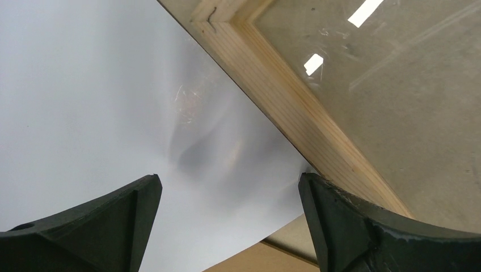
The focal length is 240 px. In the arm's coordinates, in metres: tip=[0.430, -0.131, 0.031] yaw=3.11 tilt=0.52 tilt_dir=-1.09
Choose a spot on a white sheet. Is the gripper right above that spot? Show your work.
White sheet: at (124, 109)
Where the gripper would land: (235, 172)
Gap right in the picture ≈ -0.077 m
Gap up in the picture ≈ 0.036 m
Picture right, in the arm's axes = (cos(yaw), sin(yaw)) = (cos(3.11), sin(3.11)) = (-1.000, 0.032)
Picture up, in the arm's axes = (-sin(yaw), cos(yaw)) = (-0.032, -1.000)
Move = gap right × picture right + gap up × picture up = -0.077 × (-1.000, 0.032) + 0.036 × (-0.032, -1.000) = (0.076, -0.038) m
New position = tip + move = (0.430, -0.131) + (0.076, -0.038) = (0.506, -0.169) m
Distance to move = √(0.076² + (-0.038)²) = 0.085 m
Lined up (within 0.02 m)? 0.085 ≥ 0.02, so no
